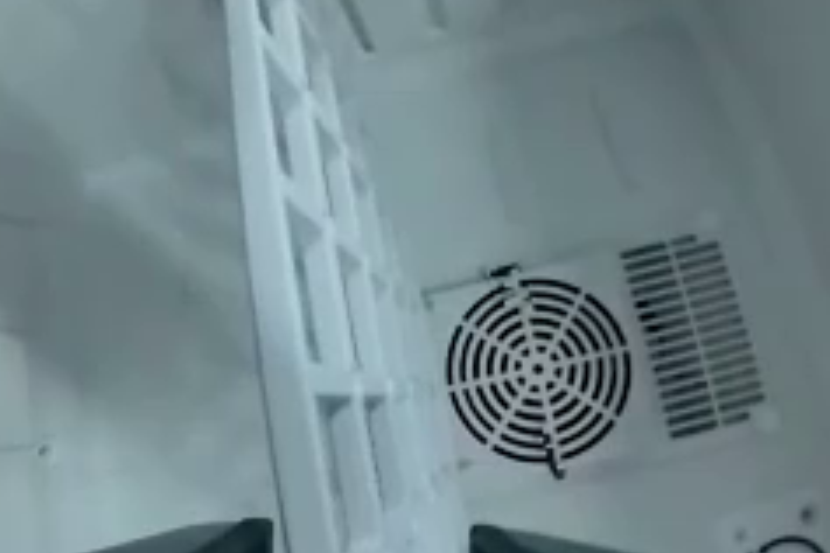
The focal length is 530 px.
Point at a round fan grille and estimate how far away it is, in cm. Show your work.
Location: (541, 351)
Edges: (449, 345), (627, 396)
Span in pixels = sqrt((627 - 449)^2 + (396 - 345)^2) = 185 px
Actual span: about 8.3 cm
Depth = focal length * actual span / span in pixels = 530 * 8.3 / 185 = 23.8 cm
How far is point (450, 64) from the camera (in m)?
0.264
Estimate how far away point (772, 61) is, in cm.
18.8
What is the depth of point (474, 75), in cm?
26.1
